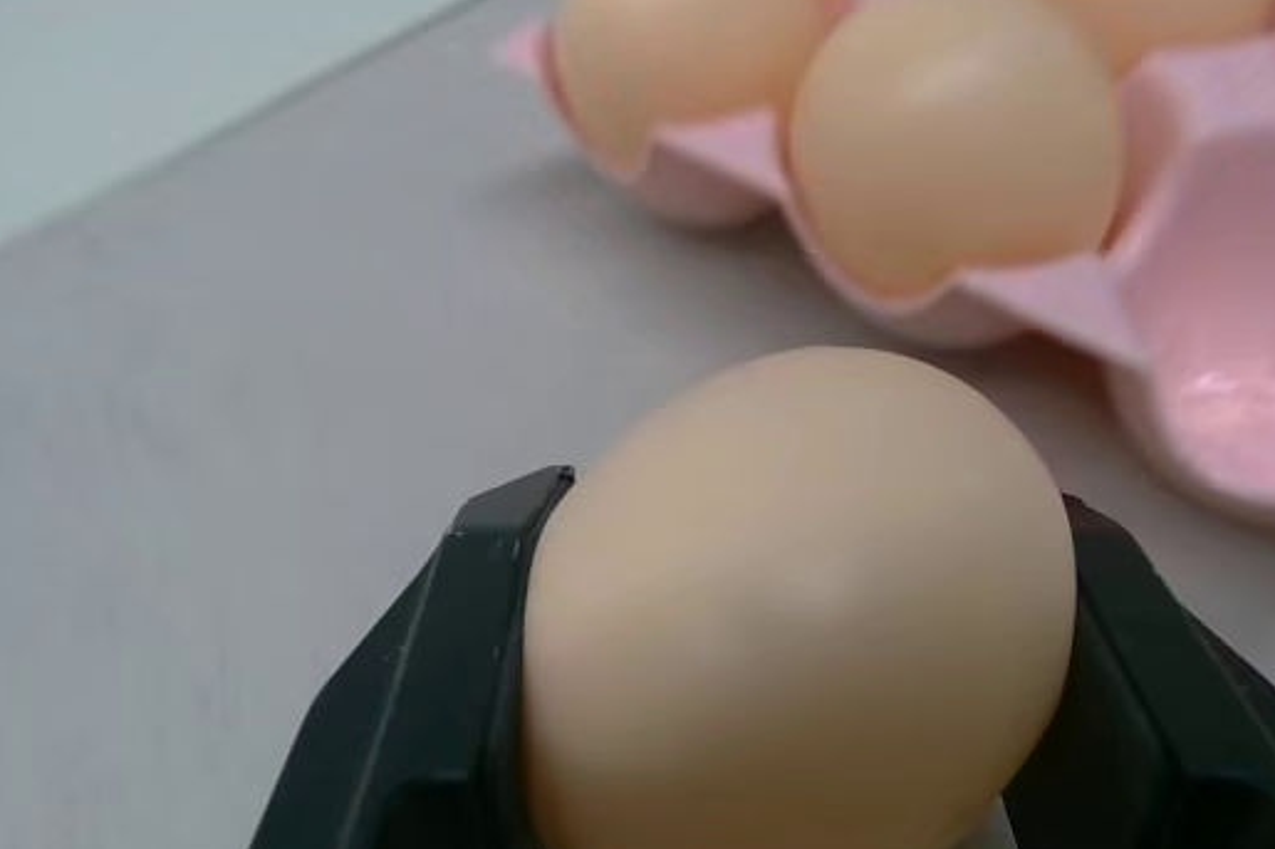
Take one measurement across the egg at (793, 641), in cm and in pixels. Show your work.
True span ≈ 3.9 cm
Opposite edges: (526, 641), (1070, 641)
Span in pixels = 1070 - 526 = 544 px
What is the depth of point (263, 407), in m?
0.131
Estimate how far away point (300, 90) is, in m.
0.185
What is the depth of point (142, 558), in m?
0.117
